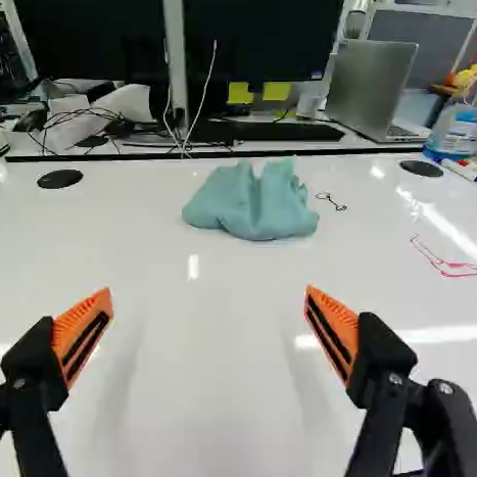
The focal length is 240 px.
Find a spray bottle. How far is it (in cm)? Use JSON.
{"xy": [459, 125], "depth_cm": 55.4}
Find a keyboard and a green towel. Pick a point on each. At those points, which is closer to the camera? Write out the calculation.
Keyboard: at (270, 133), depth ≈ 69.8 cm
Green towel: at (254, 201), depth ≈ 40.4 cm
Compare the depths: 40.4 < 69.8
Closer: green towel
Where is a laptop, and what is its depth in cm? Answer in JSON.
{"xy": [372, 89], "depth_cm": 66.5}
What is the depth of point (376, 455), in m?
0.079
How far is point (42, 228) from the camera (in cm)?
37.2
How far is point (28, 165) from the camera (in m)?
0.531
